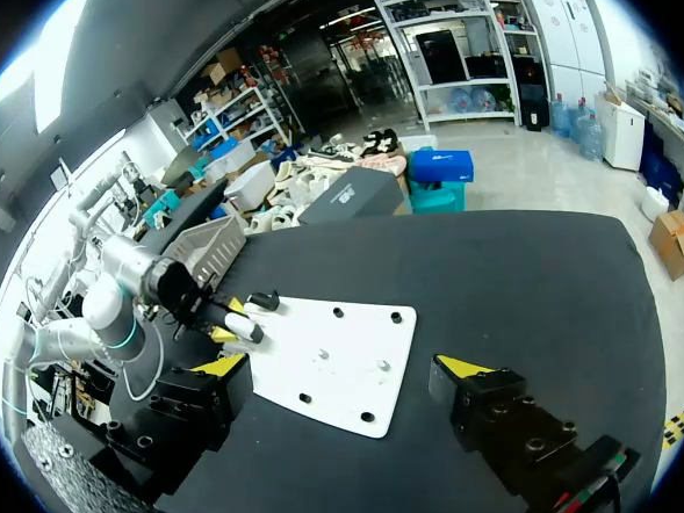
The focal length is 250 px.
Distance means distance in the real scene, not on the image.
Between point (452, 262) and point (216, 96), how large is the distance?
13.842 feet

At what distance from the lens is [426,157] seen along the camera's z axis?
120.4 cm

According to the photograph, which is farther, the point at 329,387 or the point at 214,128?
the point at 214,128

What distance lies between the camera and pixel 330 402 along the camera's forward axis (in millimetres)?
240

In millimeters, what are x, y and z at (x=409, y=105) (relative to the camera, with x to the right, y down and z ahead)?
(1086, -2481, 3333)

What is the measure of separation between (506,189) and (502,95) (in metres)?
1.598

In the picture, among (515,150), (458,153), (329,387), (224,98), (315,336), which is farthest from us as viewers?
(224,98)

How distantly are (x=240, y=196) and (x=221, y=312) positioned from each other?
153.8 cm

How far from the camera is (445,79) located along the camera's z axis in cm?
203.0

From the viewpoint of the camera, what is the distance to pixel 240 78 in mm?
2591

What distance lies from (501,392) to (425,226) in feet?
1.138

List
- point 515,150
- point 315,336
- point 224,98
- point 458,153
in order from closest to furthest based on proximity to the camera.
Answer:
1. point 315,336
2. point 458,153
3. point 515,150
4. point 224,98

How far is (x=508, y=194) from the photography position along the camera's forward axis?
54.92 inches

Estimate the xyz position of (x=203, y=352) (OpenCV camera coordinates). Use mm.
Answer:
(-263, 179, 386)

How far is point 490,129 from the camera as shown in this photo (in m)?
2.126

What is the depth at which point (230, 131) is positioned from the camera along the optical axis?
3487mm

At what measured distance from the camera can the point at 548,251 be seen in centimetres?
25.3

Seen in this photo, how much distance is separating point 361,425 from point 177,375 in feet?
0.686

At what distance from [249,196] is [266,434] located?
1706 millimetres

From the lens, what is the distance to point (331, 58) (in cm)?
321.3

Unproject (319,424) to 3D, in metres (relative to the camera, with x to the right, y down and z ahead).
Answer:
(-0.025, 0.190, 0.231)

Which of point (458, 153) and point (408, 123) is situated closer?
point (458, 153)

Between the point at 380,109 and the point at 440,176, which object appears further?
the point at 380,109
